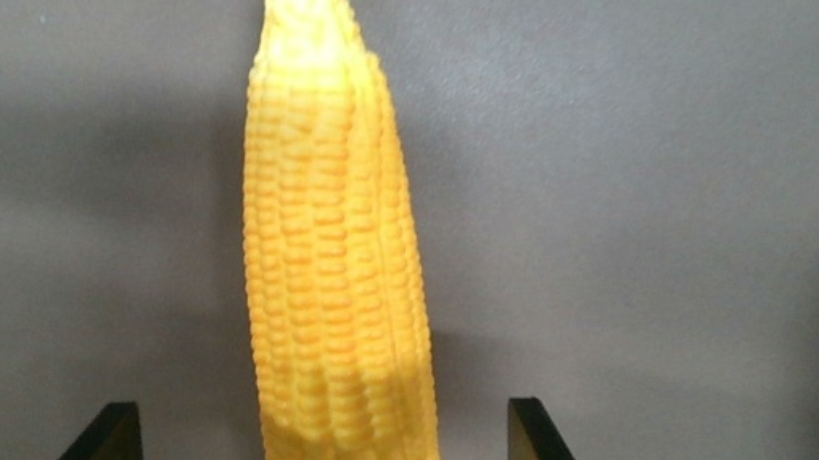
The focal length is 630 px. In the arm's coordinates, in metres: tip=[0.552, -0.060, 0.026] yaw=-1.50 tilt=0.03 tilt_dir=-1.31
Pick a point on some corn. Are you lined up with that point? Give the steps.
Corn: at (332, 261)
Spot straight below the gripper: (326, 409)
Offset right in the picture ≈ 0.002 m
Offset up in the picture ≈ 0.043 m
Picture right, in the arm's axes = (cos(yaw), sin(yaw)) = (cos(-1.50), sin(-1.50)) = (0.071, -0.997)
Picture up, in the arm's axes = (-sin(yaw), cos(yaw)) = (0.997, 0.071)
Move = offset right · picture right + offset up · picture up = 0.002 · (0.071, -0.997) + 0.043 · (0.997, 0.071) = (0.043, 0.001) m
New position = tip + move = (0.552, -0.060) + (0.043, 0.001) = (0.595, -0.059) m
Distance to move = √(0.043² + 0.001²) = 0.043 m
Lined up (within 0.02 m)? 0.043 ≥ 0.02, so no
